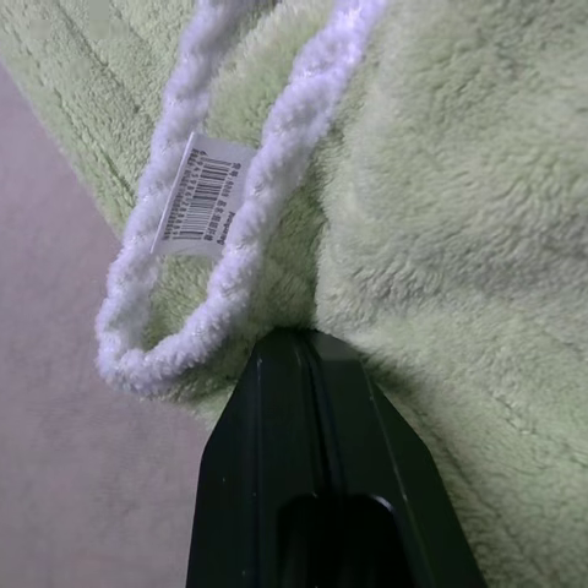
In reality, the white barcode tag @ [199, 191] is 1.2 centimeters wide.
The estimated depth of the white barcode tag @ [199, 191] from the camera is 8.5 centimeters.
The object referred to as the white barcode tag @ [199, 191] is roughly 2.1 centimeters long.
